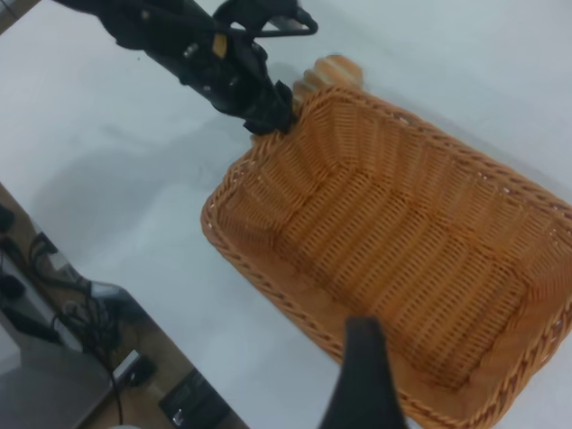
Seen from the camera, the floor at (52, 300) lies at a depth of 55.2 inches.
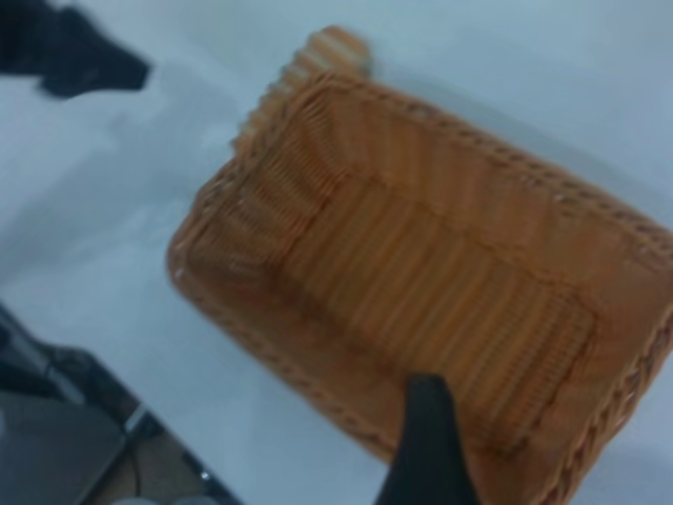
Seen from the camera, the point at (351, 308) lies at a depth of 18.7 inches.
